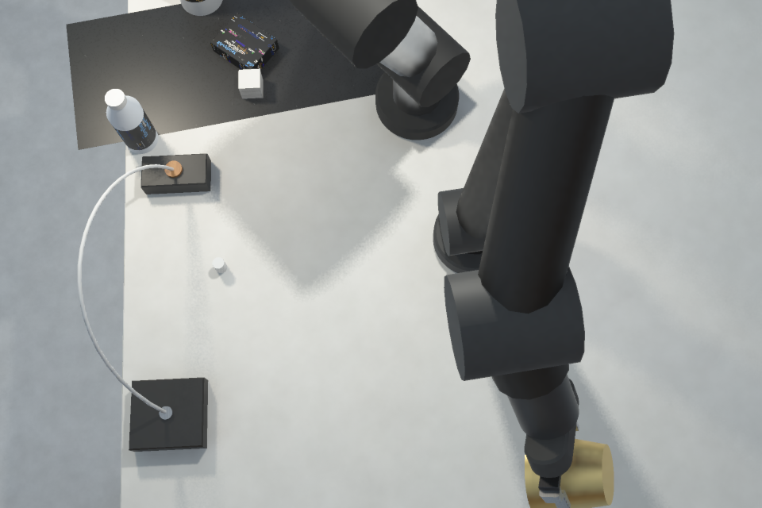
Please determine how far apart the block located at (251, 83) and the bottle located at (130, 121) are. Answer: 0.21 m
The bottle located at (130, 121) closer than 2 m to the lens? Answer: Yes
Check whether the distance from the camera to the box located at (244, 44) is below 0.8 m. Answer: No
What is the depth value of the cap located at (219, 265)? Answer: 1.30 m
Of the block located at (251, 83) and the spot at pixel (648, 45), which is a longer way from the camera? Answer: The block located at (251, 83)
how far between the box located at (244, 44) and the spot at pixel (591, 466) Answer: 0.92 m
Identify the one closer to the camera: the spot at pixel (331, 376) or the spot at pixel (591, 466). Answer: The spot at pixel (591, 466)
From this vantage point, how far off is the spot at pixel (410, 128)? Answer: 1.36 m
